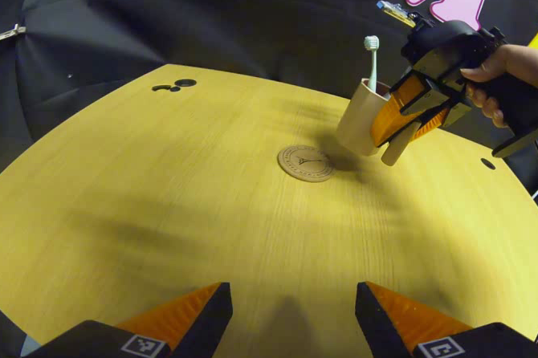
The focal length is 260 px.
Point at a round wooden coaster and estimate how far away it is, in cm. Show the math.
Location: (306, 164)
Endpoints: (277, 157), (334, 169)
Span in the image = sqrt((334 - 277)^2 + (169 - 157)^2) = 58 px
Physical span ≈ 8.9 cm
Distance from the camera = focal length * physical span / span in the image = 260 * 8.9 / 58 = 39.9 cm
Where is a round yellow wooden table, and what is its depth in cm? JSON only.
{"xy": [169, 217], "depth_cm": 25.1}
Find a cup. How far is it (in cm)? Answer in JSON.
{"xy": [357, 121], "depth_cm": 34.3}
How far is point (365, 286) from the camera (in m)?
0.14
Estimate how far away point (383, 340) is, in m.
0.09
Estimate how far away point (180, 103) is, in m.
0.44
